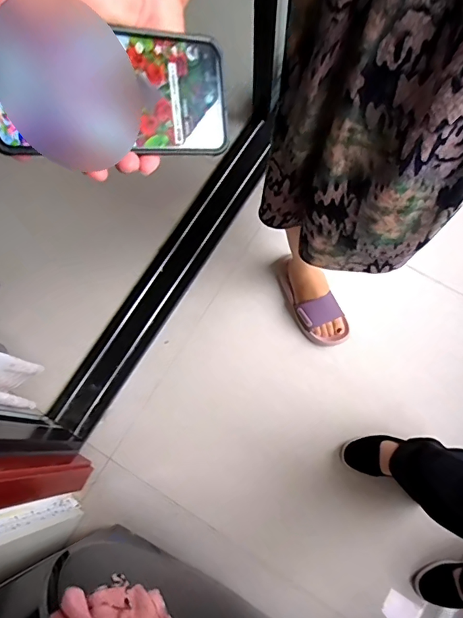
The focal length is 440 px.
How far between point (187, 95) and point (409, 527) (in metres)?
1.01

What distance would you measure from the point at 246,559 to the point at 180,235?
825 mm

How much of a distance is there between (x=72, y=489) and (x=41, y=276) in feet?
1.76

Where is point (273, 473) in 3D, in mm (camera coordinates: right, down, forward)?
(101, 394, 1016)

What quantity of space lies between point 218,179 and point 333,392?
632mm

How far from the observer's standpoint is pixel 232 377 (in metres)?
1.06

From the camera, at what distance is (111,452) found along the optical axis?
1021 millimetres

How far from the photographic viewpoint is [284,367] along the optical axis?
1059mm

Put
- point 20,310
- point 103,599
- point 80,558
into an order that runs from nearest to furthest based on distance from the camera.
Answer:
point 103,599 < point 80,558 < point 20,310

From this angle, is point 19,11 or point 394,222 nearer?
point 19,11

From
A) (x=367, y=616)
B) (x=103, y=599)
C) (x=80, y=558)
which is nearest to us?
(x=103, y=599)

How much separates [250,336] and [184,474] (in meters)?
0.37

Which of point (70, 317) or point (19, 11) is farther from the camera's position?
point (70, 317)

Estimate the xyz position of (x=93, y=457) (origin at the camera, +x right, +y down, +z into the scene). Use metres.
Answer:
(-0.331, 0.357, 1.019)

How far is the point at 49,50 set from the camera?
0.28 m

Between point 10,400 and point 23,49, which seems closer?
point 23,49

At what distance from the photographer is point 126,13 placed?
30.0cm

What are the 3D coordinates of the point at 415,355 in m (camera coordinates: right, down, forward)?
(0.435, 0.112, 1.032)

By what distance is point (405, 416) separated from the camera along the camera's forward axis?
100.5cm

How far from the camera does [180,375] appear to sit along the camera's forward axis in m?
1.07

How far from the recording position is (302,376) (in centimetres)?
105.3

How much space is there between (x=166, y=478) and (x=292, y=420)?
1.082 ft

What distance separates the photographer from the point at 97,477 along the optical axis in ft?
3.28
